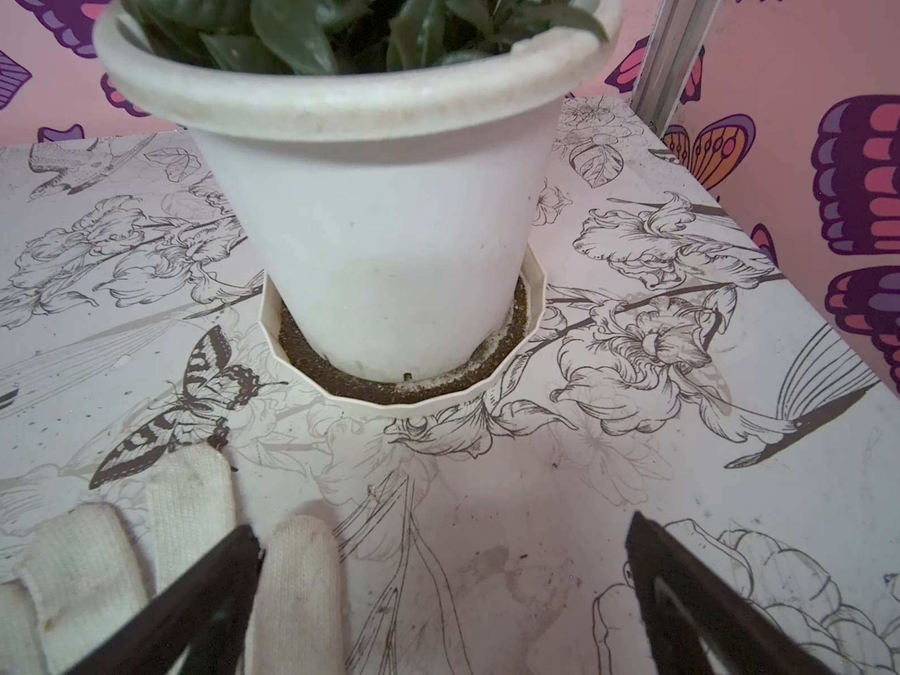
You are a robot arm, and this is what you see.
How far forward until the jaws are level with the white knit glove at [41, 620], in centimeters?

1.8 cm

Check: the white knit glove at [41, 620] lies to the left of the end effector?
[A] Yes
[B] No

A

